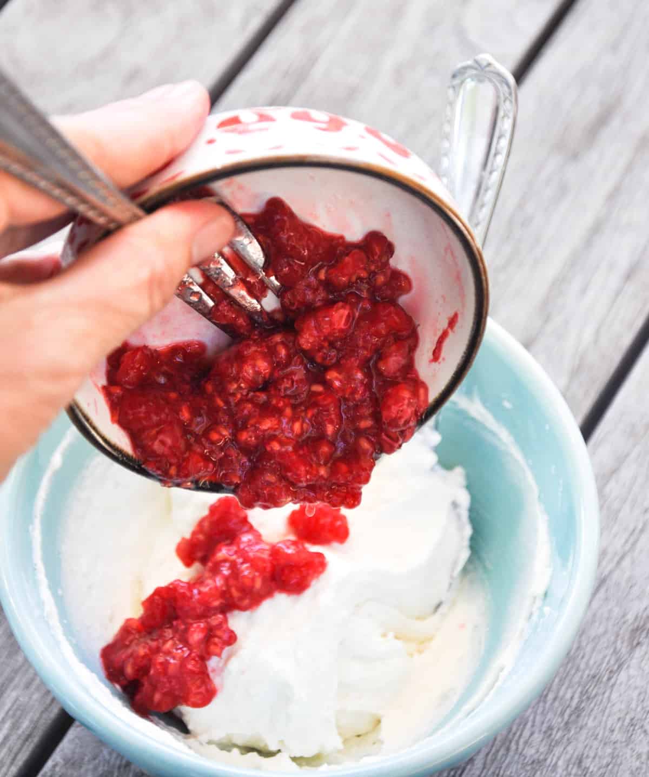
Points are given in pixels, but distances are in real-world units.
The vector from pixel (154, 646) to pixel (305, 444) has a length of 3 in.
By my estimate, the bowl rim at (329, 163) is 11 in from the camera.
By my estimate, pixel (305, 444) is 13 in from the camera.
